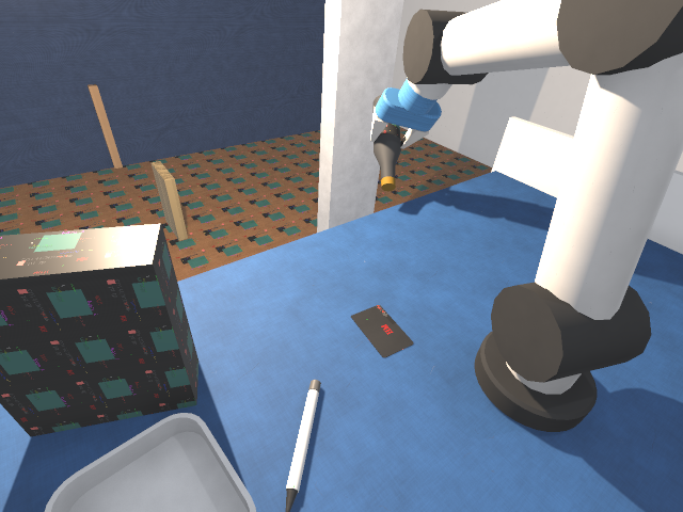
Tell me how far into the scene point (605, 29) sits, measured from the camera. I need it in millimeters.
277 mm

Measured from the camera, is the card at (382, 331) farther than the marker at (302, 445)? True or false?
true

Identify the one closer to the camera: point (630, 70) or point (620, 300).
point (630, 70)

Measured from the camera, is point (43, 292) farther than point (207, 474)? True or false?
false

Depth order question: does point (348, 143) come after the box at (92, 329) going away from the camera? True or false?
true

Guess how far point (620, 490) is from the lens. I need it in millimeters.
384 mm

